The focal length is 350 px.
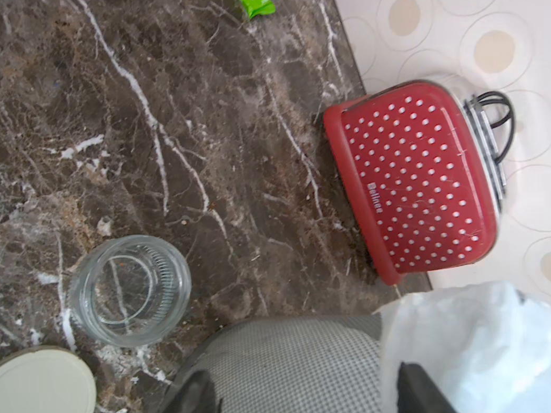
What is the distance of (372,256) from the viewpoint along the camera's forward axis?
532 mm

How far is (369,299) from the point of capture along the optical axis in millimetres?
544

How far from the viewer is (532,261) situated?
1.817 feet

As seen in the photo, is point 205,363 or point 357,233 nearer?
point 205,363

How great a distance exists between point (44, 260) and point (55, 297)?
0.098ft

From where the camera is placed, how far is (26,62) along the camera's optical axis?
318 mm

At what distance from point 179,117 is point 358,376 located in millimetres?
302

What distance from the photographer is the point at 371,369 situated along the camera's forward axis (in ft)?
0.729

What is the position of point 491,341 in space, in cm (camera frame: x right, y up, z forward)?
(9.6, -5.6, 15.2)

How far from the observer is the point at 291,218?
0.471m

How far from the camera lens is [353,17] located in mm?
633

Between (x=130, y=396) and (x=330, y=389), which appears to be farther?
(x=130, y=396)

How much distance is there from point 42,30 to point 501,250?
688mm

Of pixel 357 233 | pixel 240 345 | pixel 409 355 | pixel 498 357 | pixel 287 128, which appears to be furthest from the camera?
pixel 357 233

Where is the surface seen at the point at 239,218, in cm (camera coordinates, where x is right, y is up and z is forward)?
(-4.0, -1.3, 42.4)

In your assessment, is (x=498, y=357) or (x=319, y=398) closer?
(x=498, y=357)

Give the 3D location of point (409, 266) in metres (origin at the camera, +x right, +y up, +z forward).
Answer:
(0.199, -0.082, 0.509)

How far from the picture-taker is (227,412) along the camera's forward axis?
26.1 centimetres

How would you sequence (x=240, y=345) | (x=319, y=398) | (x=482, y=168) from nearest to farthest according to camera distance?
(x=319, y=398) < (x=240, y=345) < (x=482, y=168)

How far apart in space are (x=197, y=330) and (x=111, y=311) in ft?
0.280

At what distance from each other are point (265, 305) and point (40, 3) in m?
0.359

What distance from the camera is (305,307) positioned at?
46.5 centimetres

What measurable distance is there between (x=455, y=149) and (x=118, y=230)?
0.386 metres
